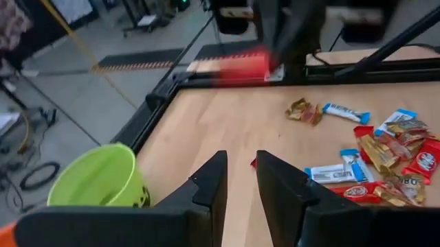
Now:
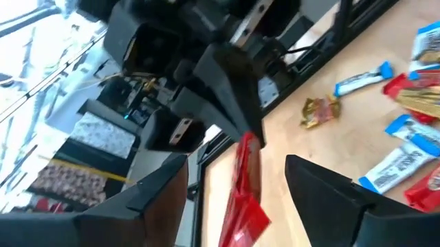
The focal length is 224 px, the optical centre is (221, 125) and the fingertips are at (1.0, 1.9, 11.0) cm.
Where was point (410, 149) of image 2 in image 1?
[347, 169]
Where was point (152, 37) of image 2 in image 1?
out of view
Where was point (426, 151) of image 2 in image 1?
[355, 175]
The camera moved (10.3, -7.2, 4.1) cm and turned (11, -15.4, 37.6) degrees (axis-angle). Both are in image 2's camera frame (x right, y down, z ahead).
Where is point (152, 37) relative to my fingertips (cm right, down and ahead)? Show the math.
In image 1: out of view, so can't triangulate
Estimated depth: about 16.4 cm
Right of the camera = (x - centre x) * depth / focal length = (152 - 221) * 16.4 / 224 = -5.1 cm
Down from the camera = (y - centre y) * depth / focal length = (37 - 125) * 16.4 / 224 = -6.4 cm
Offset = (right, down, depth) - fingertips = (-5.1, -6.4, 16.4) - (1.0, 1.9, 11.0) = (-6.1, -8.3, 5.4) cm
If I closed now, would that point be between the fingertips? no
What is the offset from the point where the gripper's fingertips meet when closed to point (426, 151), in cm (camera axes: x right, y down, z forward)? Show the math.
In image 1: (355, 175)
Lens distortion: small
With the camera's turn undone = (355, 175) rotated by (-11, 15.4, -37.6) degrees = (476, 94)
Shift in y = 94 - 151 = -57 px
Pixels from centre = 94 - 125 = -31 px
Depth = (focal length * move down - pixels from centre * move ahead) / shift = (224 * (-7.2) - (-31) * 4.1) / (-57) = (-1612.8 - (-127.1)) / (-57) = -1485.7 / (-57) = 26.1 cm
Right of the camera: about 24.3 cm
Down from the camera: about 3.0 cm
Offset = (right, down, depth) - fingertips = (24.3, 3.0, 26.1) - (1.0, 1.9, 11.0) = (23.3, 1.1, 15.1) cm
If I closed now, would that point be between the fingertips? no
